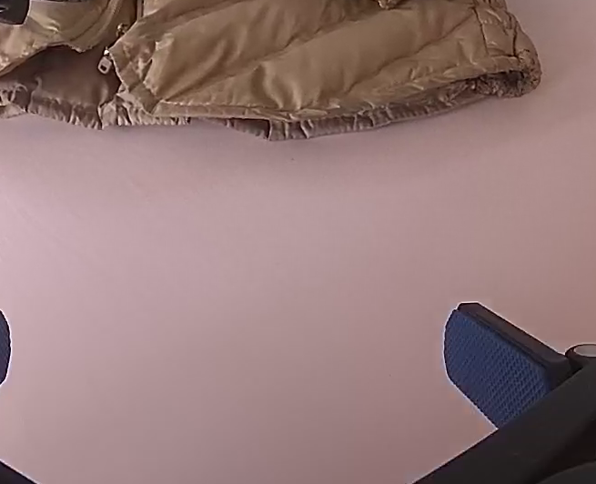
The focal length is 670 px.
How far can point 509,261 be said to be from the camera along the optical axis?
9.22 inches

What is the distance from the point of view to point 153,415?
0.207 meters

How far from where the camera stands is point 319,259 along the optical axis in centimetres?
23.9

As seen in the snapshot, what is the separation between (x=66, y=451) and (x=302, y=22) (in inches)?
7.45

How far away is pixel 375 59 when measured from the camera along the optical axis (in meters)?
0.259

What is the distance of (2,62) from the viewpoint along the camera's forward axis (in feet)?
0.786

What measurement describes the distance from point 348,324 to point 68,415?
0.312ft

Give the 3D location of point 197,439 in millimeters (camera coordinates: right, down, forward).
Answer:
(-29, 61, 202)

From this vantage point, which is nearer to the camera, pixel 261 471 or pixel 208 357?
pixel 261 471

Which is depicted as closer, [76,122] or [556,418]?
[556,418]

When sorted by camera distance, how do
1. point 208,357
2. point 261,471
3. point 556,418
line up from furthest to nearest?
point 208,357 > point 261,471 > point 556,418

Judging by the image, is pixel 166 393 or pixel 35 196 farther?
pixel 35 196

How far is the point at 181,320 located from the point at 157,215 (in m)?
0.047

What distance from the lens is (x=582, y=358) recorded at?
94 mm

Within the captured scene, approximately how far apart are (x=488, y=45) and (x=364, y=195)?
0.083 meters

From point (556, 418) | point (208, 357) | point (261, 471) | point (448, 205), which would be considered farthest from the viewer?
point (448, 205)

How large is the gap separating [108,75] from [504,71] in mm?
170

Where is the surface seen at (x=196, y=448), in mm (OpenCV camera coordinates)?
(-30, 64, 200)

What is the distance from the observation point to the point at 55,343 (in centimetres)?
22.3

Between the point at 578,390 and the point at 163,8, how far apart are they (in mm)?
238

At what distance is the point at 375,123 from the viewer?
27.3cm

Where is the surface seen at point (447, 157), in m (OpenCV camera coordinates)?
(0.059, -0.032, 0.263)

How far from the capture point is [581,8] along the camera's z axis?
12.46 inches
